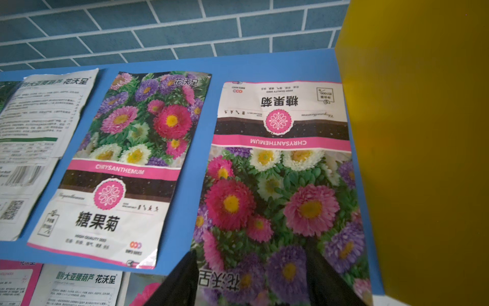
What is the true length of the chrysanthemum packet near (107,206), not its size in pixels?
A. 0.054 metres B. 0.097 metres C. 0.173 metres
C
